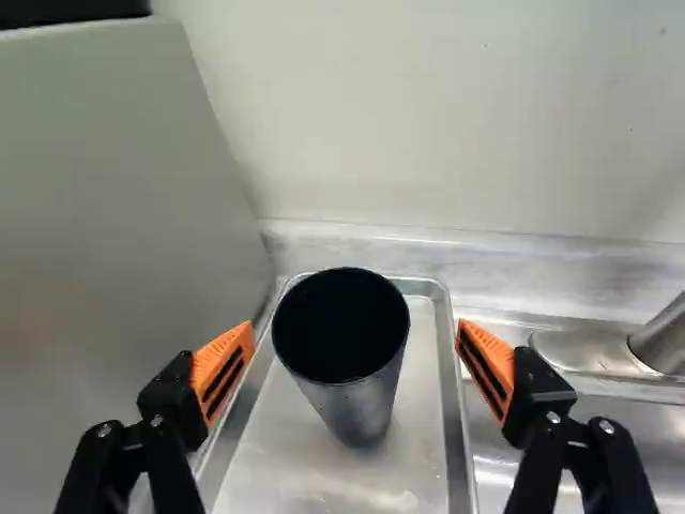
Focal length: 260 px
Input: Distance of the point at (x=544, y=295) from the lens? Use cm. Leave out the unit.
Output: 35.6
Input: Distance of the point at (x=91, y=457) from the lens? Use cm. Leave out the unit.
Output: 8.9
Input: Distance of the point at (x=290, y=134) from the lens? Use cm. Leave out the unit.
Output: 30.5
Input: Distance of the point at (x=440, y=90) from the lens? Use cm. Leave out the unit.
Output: 24.9
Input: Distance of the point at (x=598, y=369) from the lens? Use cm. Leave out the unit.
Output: 28.7
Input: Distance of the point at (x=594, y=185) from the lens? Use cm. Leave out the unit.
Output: 27.8
